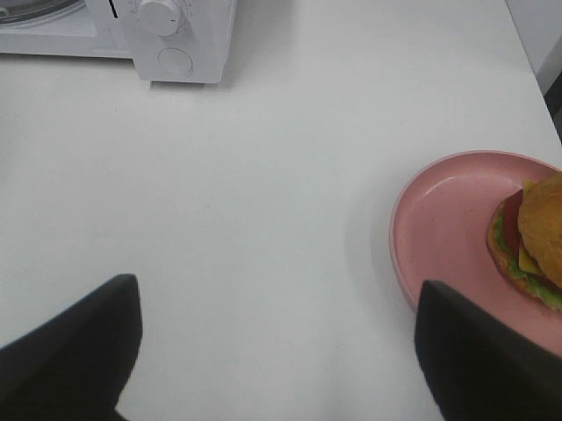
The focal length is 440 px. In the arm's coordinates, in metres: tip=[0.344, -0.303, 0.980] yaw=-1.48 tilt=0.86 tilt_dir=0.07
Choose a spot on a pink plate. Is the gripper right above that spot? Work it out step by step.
Pink plate: at (443, 210)
Spot straight below the gripper: (267, 387)
Offset right in the picture ≈ 0.160 m
Offset up in the picture ≈ 0.148 m
Picture right, in the arm's axes = (cos(yaw), sin(yaw)) = (cos(-1.48), sin(-1.48)) = (0.091, -0.996)
Picture up, in the arm's axes = (-sin(yaw), cos(yaw)) = (0.996, 0.091)
Move = offset right * picture right + offset up * picture up = 0.160 * (0.091, -0.996) + 0.148 * (0.996, 0.091) = (0.162, -0.146) m
Goal = tip + move = (0.344, -0.303) + (0.162, -0.146) = (0.506, -0.449) m
Length of the move = sqrt(0.162^2 + (-0.146)^2) = 0.218 m
Lined up (within 0.02 m)? 0.218 >= 0.02, so no
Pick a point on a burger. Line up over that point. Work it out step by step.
Burger: at (525, 225)
Spot straight below the gripper: (267, 387)
Offset right in the picture ≈ 0.194 m
Offset up in the picture ≈ 0.108 m
Picture right, in the arm's axes = (cos(yaw), sin(yaw)) = (cos(-1.48), sin(-1.48)) = (0.091, -0.996)
Picture up, in the arm's axes = (-sin(yaw), cos(yaw)) = (0.996, 0.091)
Move = offset right * picture right + offset up * picture up = 0.194 * (0.091, -0.996) + 0.108 * (0.996, 0.091) = (0.125, -0.183) m
Goal = tip + move = (0.344, -0.303) + (0.125, -0.183) = (0.469, -0.486) m
Length of the move = sqrt(0.125^2 + (-0.183)^2) = 0.222 m
Lined up before the move (within 0.02 m)? 0.222 >= 0.02, so no
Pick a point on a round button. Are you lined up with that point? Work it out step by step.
Round button: at (174, 60)
Spot straight below the gripper: (267, 387)
Offset right in the picture ≈ -0.102 m
Offset up in the picture ≈ 0.318 m
Picture right, in the arm's axes = (cos(yaw), sin(yaw)) = (cos(-1.48), sin(-1.48)) = (0.091, -0.996)
Picture up, in the arm's axes = (-sin(yaw), cos(yaw)) = (0.996, 0.091)
Move = offset right * picture right + offset up * picture up = -0.102 * (0.091, -0.996) + 0.318 * (0.996, 0.091) = (0.307, 0.131) m
Goal = tip + move = (0.344, -0.303) + (0.307, 0.131) = (0.651, -0.172) m
Length of the move = sqrt(0.307^2 + 0.131^2) = 0.334 m
Lined up (within 0.02 m)? 0.334 >= 0.02, so no
